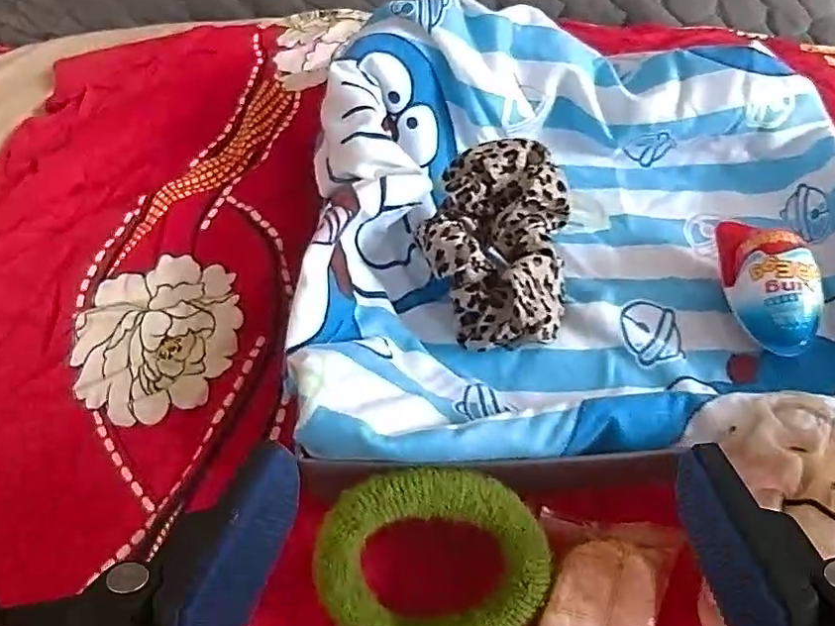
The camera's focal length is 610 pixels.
1. Which should you avoid if you want the larger object, the leopard scrunchie or the blue striped cloth at (x=664, y=144)?
the leopard scrunchie
2. Which is more likely to get stuck when fed through a small hole, the leopard scrunchie or the blue striped cloth at (x=664, y=144)?
the blue striped cloth
